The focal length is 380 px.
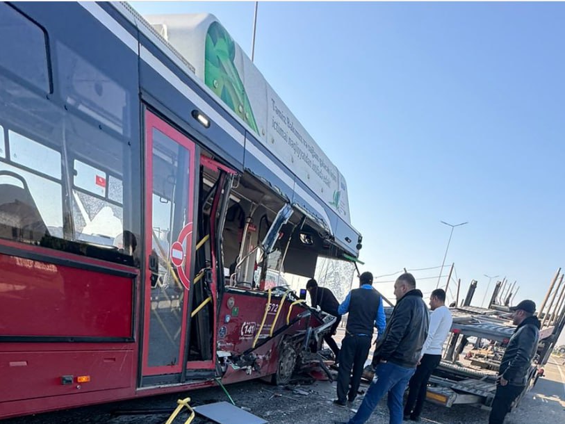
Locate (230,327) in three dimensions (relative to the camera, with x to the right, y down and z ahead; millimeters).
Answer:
(-588, 1297, 4265)

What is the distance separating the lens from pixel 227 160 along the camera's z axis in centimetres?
367

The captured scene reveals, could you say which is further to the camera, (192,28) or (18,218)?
(192,28)

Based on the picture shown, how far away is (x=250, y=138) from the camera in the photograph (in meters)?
4.12

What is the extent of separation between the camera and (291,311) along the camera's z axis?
5530mm

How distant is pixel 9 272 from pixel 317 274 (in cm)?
696

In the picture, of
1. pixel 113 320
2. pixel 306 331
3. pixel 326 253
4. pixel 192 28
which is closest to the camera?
pixel 113 320

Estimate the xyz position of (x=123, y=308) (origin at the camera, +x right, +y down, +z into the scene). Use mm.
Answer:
(-1083, 655, 2581)

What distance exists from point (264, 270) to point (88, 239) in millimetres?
3544

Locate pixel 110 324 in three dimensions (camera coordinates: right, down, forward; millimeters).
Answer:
(-1129, 743, 2495)

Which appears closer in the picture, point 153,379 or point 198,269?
point 153,379

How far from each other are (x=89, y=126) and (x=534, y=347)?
17.3 ft

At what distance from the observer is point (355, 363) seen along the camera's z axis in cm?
516

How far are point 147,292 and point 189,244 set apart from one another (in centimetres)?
63

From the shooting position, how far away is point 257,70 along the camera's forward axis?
4875 millimetres

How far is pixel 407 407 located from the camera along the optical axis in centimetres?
508

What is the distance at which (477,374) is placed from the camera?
20.8ft

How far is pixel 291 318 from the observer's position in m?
5.54

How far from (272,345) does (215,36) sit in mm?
3869

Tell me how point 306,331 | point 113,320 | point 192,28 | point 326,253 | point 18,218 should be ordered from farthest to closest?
point 326,253
point 306,331
point 192,28
point 113,320
point 18,218

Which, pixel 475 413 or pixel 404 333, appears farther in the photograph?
pixel 475 413

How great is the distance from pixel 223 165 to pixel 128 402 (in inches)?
101

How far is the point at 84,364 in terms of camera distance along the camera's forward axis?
2.35m
